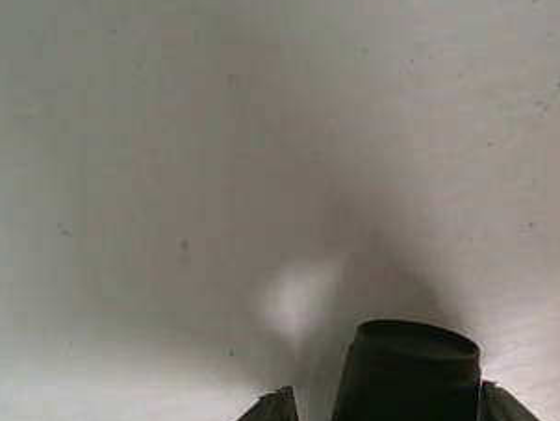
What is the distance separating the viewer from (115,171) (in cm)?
13.5

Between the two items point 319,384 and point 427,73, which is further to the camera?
point 319,384

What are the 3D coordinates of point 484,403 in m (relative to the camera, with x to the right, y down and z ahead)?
(0.037, 0.034, 0.125)

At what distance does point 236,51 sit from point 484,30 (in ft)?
0.139

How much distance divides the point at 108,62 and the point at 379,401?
7.5 centimetres

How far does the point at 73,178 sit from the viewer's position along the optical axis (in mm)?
136

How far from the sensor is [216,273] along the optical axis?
0.462 ft

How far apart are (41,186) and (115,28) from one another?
1.25 inches

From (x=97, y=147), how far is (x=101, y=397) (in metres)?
0.053

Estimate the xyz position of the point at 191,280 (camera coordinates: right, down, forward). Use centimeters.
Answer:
(-1.7, 1.4, 14.2)

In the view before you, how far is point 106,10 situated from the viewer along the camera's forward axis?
0.416 ft

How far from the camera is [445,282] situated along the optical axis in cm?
13.9

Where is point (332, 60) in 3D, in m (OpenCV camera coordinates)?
(0.009, -0.025, 0.127)

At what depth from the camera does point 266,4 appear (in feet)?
0.411

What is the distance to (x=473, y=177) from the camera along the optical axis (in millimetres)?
132

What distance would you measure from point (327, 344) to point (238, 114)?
0.049 metres

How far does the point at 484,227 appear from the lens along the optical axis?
0.135 meters

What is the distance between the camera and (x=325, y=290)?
0.462 ft

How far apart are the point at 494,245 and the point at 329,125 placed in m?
0.039
